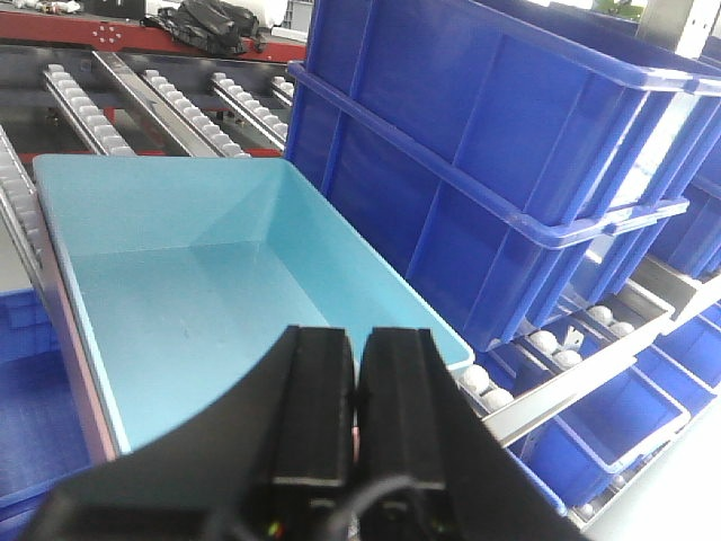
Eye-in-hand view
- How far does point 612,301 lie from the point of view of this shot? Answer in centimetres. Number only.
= 85.3
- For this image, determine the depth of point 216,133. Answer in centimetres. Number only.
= 105.7
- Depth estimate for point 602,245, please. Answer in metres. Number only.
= 0.686
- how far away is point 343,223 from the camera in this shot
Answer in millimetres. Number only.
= 592
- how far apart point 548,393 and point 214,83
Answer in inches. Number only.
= 46.4
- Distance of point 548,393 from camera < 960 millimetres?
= yep
